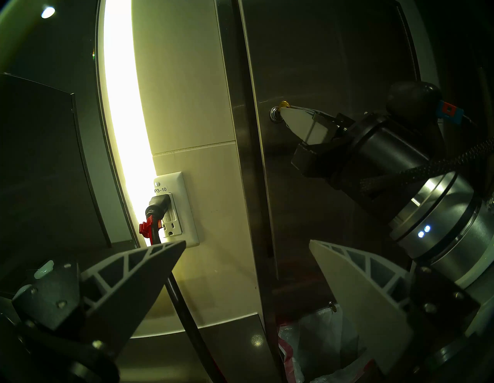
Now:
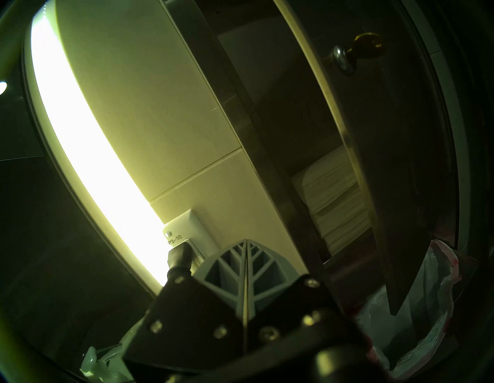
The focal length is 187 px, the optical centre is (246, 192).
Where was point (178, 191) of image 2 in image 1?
[176, 155]
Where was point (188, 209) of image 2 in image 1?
[179, 171]
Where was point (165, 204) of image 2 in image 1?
[163, 161]
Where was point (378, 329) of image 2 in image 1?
[304, 348]
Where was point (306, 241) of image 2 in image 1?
[259, 231]
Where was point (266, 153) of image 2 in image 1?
[251, 152]
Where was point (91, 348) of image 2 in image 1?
[50, 262]
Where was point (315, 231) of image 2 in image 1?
[270, 228]
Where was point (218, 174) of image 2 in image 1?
[211, 154]
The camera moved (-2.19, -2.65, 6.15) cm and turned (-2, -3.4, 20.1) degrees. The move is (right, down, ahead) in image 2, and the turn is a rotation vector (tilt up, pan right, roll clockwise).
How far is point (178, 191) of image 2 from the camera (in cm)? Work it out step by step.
Match in image 1: (176, 155)
Lens distortion: small
Without the rotation = (176, 155) rotated by (2, 3.4, -20.1) degrees = (179, 173)
Shift in y = 173 − 191 = -18 px
Pixels from centre = 173 − 192 = -19 px
Depth = (focal length × move down − pixels from centre × move ahead) / shift = (187 × (-2.65) − (-19) × 6.15) / (-18) = (-495.55 − (-116.85)) / (-18) = -378.7 / (-18) = 21.0 cm
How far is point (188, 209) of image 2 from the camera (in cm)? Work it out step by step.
Match in image 1: (179, 171)
Lens distortion: small
Without the rotation = (179, 171) rotated by (2, 3.4, -20.1) degrees = (187, 187)
Shift in y = 187 − 209 = -22 px
Pixels from centre = 187 − 192 = -5 px
Depth = (focal length × move down − pixels from centre × move ahead) / shift = (187 × (-2.65) − (-5) × 6.15) / (-22) = (-495.55 − (-30.75)) / (-22) = -464.8 / (-22) = 21.1 cm
